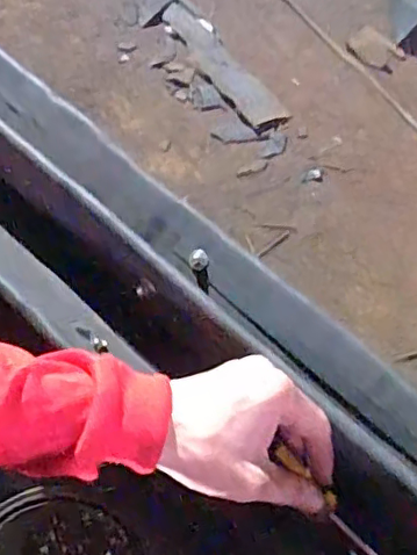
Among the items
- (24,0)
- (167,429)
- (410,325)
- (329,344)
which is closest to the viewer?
(167,429)

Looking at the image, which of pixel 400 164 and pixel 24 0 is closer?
pixel 400 164

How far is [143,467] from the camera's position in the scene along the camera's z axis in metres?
0.36

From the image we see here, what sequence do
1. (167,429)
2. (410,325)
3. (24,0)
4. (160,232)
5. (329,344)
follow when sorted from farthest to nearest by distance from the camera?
(24,0) → (410,325) → (160,232) → (329,344) → (167,429)

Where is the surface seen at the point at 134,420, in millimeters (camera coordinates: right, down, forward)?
(-41, 78, 356)

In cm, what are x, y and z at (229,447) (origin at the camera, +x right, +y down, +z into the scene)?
(1.1, 9.4, 36.3)

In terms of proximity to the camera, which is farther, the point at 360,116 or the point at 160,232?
the point at 360,116

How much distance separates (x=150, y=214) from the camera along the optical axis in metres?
0.55

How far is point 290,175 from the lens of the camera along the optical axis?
921 mm

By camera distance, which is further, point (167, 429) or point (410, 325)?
point (410, 325)

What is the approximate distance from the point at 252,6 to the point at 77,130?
70.4cm

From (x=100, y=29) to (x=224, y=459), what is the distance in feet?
2.85

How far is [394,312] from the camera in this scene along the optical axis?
0.86m

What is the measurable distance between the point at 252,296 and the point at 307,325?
48 mm

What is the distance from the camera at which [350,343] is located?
501 millimetres

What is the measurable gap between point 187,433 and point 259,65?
2.854 ft

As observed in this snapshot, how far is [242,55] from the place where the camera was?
1.13 m

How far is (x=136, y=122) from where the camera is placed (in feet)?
3.21

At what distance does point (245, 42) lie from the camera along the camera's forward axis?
1136 mm

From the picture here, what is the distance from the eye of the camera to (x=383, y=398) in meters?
0.49

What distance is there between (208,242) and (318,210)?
39.7cm

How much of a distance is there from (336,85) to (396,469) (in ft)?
2.39

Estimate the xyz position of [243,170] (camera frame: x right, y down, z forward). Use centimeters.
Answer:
(4.9, -15.2, 92.4)
